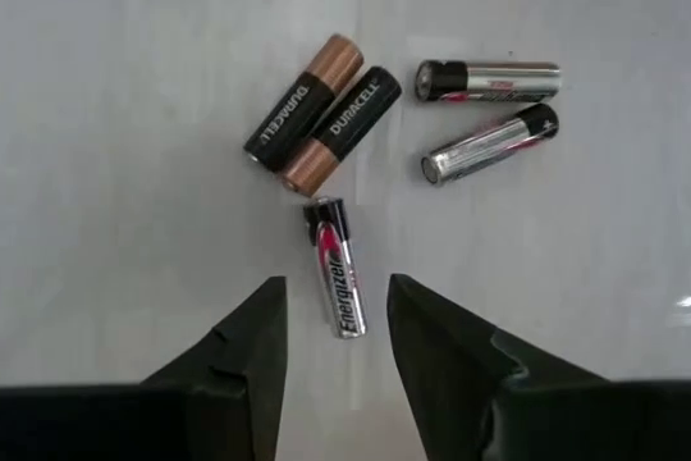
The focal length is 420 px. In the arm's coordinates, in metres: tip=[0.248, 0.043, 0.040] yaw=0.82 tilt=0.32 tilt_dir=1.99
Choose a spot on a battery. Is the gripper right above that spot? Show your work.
Battery: at (324, 213)
Spot straight below the gripper: (316, 276)
Offset right in the image ≈ 0.001 m
Offset up in the image ≈ 0.022 m
Image right, in the arm's axes = (cos(yaw), sin(yaw)) = (cos(0.82), sin(0.82)) = (0.682, 0.731)
Image up, in the arm's axes = (-sin(yaw), cos(yaw)) = (-0.731, 0.682)
Move = offset right · image right + offset up · image up = 0.001 · (0.682, 0.731) + 0.022 · (-0.731, 0.682) = (-0.015, 0.016) m
New position = tip + move = (0.248, 0.043) + (-0.015, 0.016) = (0.233, 0.059) m
Distance to move = √((-0.015)² + 0.016²) = 0.022 m
Lined up (within 0.02 m)? 0.022 ≥ 0.02, so no
